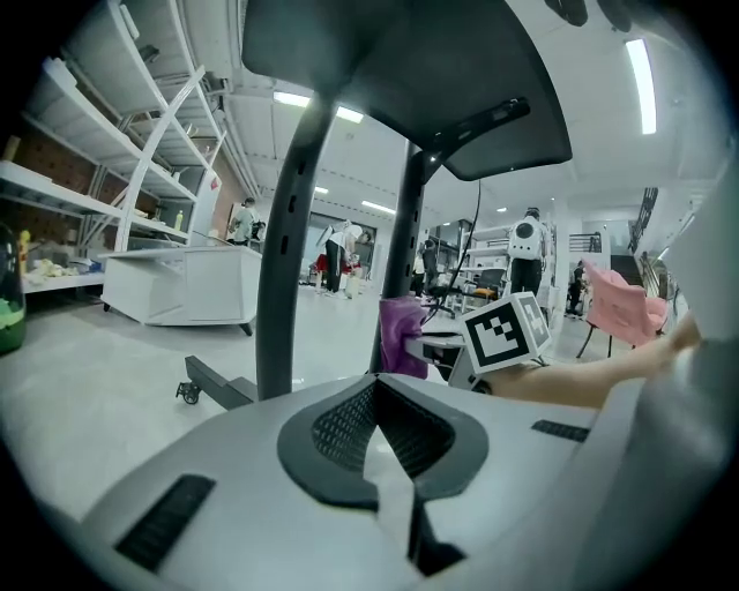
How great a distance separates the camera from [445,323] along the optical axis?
2.028 m

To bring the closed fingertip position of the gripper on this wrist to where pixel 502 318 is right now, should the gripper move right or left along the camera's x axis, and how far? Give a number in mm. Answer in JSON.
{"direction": "right", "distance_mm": 118}

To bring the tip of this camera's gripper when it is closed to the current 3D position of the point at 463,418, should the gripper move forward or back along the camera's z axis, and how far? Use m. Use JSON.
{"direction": "back", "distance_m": 0.053}

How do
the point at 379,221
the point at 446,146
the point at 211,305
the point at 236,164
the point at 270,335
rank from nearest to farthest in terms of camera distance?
the point at 270,335
the point at 446,146
the point at 211,305
the point at 236,164
the point at 379,221

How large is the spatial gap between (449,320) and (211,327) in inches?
100.25

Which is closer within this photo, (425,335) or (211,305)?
(425,335)

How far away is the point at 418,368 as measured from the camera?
10.59 inches

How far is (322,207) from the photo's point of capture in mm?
5179

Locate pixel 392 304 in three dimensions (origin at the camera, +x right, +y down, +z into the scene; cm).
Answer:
(3.5, 2.2, 28.8)

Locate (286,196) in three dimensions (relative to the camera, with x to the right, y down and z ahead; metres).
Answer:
(-0.100, -0.113, 0.181)

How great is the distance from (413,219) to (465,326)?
210 millimetres

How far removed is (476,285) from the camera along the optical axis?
3.070 m

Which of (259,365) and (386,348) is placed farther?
(386,348)

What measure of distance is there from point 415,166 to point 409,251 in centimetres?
17.2

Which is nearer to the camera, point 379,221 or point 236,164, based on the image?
point 236,164

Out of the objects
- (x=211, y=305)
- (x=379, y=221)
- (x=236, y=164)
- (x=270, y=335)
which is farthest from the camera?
(x=379, y=221)

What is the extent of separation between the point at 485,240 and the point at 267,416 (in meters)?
4.915

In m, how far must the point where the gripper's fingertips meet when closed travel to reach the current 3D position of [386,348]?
0.179

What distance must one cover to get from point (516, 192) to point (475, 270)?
2081mm

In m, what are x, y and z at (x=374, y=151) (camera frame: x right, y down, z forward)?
(0.071, -2.739, 2.874)

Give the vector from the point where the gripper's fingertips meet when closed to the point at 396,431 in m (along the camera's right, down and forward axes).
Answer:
(0.007, 0.028, -0.026)

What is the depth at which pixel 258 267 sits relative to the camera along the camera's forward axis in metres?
0.977

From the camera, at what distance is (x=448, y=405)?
6.7 centimetres

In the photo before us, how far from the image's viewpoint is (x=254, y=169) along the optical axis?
343.5 cm

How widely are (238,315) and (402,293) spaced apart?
30.81 inches

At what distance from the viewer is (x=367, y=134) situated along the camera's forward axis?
7.971 ft

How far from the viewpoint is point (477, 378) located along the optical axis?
0.157 metres
